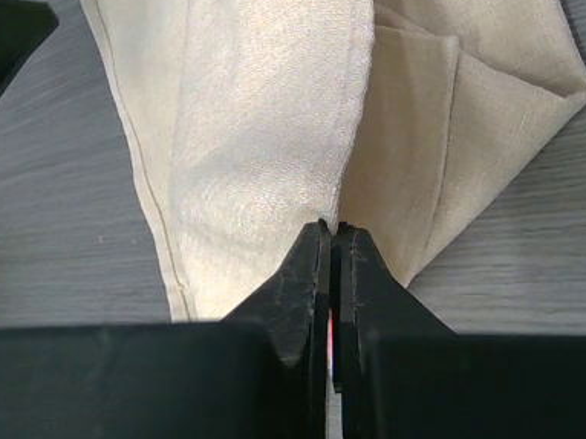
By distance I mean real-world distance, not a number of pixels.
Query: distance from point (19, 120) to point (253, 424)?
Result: 448 millimetres
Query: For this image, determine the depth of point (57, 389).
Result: 35 millimetres
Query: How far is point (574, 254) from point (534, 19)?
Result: 85 millimetres
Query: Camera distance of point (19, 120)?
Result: 437 millimetres
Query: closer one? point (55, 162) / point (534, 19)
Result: point (534, 19)
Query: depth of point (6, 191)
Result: 463 millimetres
